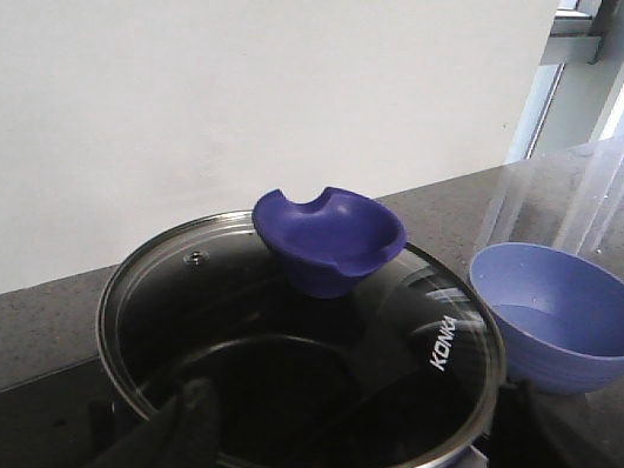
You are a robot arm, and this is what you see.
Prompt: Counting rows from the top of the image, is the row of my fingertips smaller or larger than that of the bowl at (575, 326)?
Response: larger

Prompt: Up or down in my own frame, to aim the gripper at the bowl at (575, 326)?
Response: down

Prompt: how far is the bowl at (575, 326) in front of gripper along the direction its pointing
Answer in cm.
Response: 35.6

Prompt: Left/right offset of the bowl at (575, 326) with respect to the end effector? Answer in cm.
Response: right: 19.3

